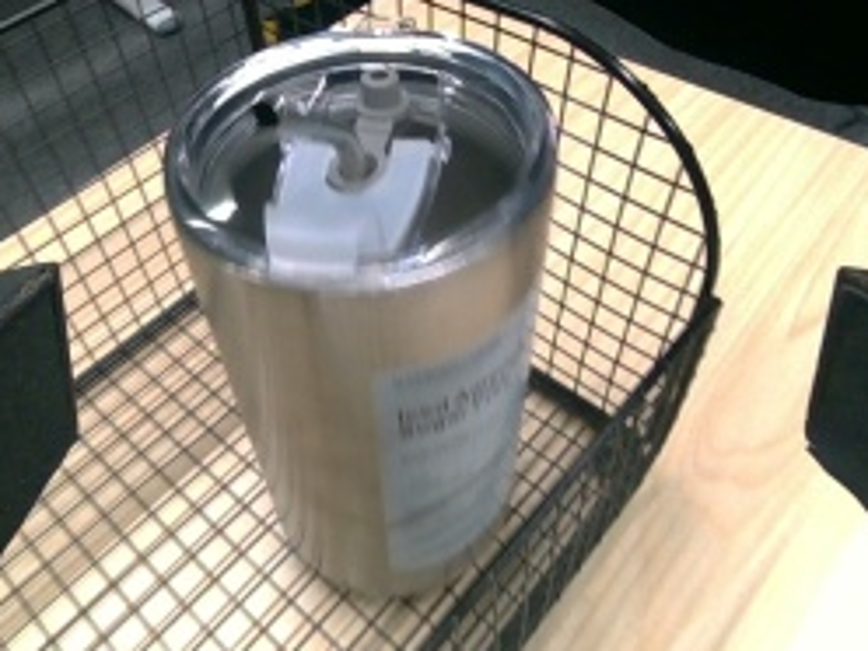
<question>teleop here, will the tumbler at pixel [372, 320] fit between the pads at 6 inches open? Yes or no?</question>
<answer>yes</answer>
<question>Please tell me the depth of the tumbler at pixel [372, 320] as seen from the camera.</question>
<answer>From where the picture was taken, the tumbler at pixel [372, 320] is about 5.8 inches away.</answer>
